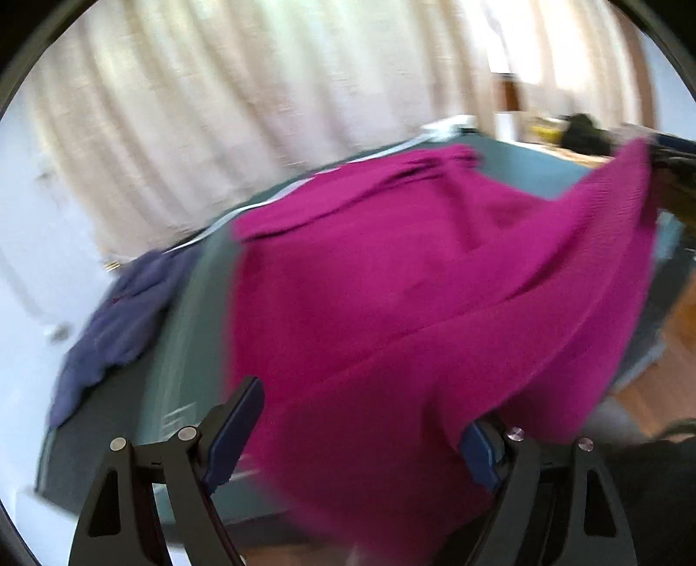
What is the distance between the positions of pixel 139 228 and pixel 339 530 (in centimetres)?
77.5

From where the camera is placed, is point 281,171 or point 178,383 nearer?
point 178,383

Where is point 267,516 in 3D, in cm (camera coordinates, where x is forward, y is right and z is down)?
(10.7, -4.6, 11.8)

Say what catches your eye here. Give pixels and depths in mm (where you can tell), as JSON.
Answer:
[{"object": "purple garment", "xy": [118, 322]}, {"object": "magenta knit sweater", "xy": [392, 296], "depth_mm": 189}]

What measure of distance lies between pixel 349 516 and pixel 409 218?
0.839 feet

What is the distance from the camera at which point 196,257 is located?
41.4cm

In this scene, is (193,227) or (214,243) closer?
(214,243)

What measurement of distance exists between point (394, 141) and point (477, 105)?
269 mm

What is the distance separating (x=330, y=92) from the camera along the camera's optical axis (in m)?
0.493

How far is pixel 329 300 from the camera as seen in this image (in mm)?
208

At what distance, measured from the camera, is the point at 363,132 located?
1.919ft

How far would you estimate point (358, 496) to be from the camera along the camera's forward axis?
0.346ft

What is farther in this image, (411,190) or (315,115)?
(315,115)

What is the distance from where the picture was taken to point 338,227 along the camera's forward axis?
289mm

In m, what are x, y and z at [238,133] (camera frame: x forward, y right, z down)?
(0.497, -0.260, -0.391)

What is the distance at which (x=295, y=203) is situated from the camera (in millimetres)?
365

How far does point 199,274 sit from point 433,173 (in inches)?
14.36

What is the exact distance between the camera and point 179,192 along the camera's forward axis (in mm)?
531
